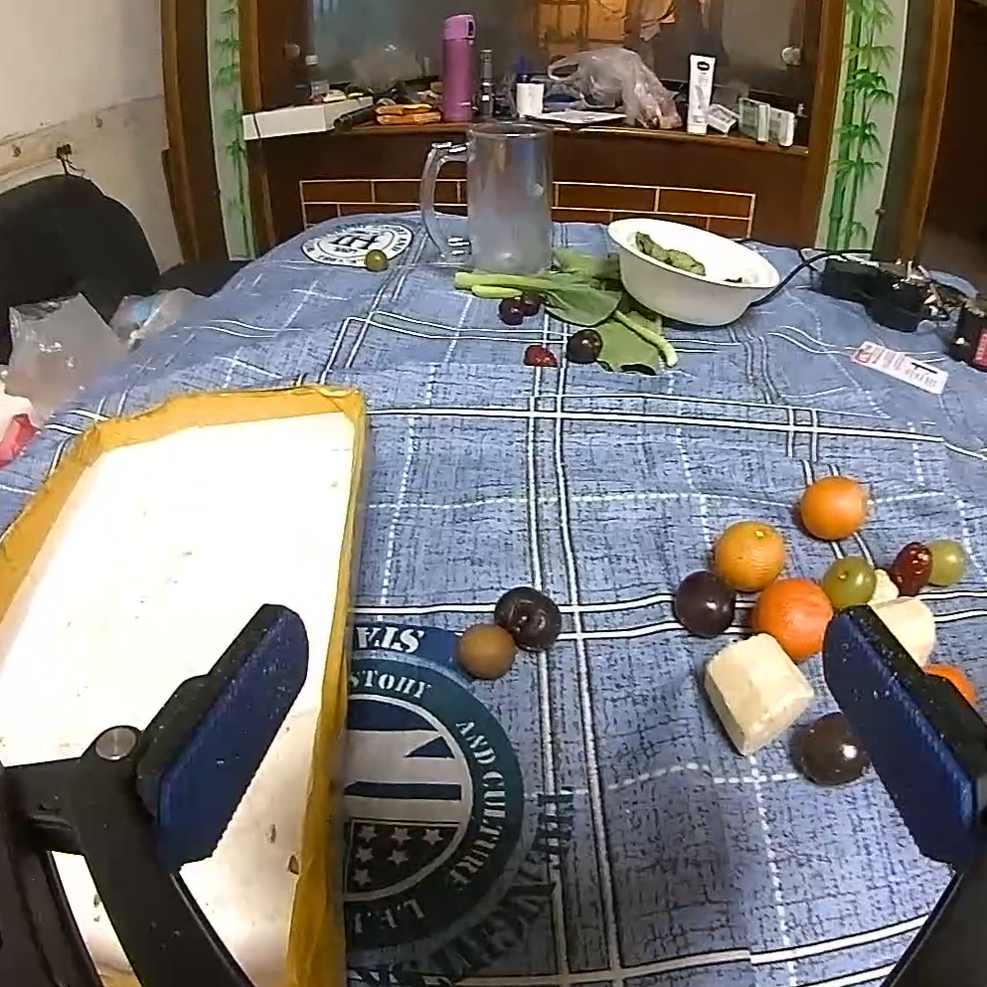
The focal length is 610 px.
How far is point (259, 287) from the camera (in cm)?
53.0
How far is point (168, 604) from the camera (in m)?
0.23
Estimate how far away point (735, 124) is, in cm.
111.9
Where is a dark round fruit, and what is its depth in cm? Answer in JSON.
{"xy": [528, 614], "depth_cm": 22.8}
